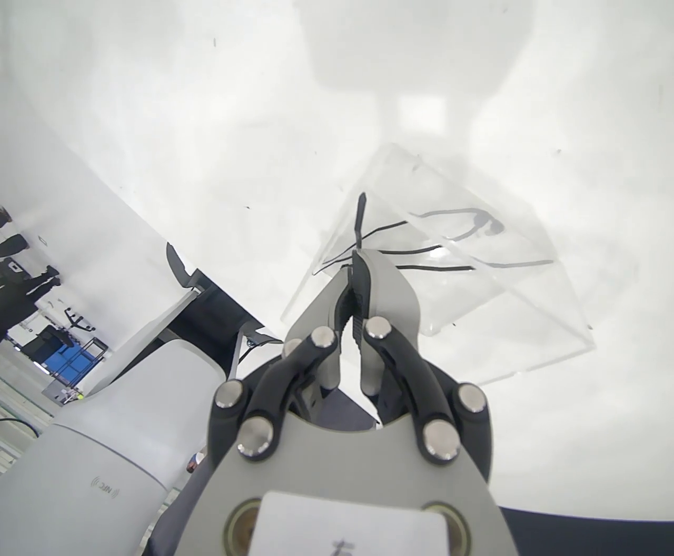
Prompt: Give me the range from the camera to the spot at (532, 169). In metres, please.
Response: Somewhere near 0.088 metres.

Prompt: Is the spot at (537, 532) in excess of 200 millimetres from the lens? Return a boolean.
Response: True

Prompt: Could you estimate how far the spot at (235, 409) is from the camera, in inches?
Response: The spot at (235, 409) sits about 2.7 inches away.

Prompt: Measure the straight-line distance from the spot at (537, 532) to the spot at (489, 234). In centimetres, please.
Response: roughly 57.1 centimetres

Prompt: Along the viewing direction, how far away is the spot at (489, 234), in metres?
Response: 0.108 metres or so.

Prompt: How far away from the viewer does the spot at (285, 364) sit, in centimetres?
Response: Maybe 8.0 centimetres.

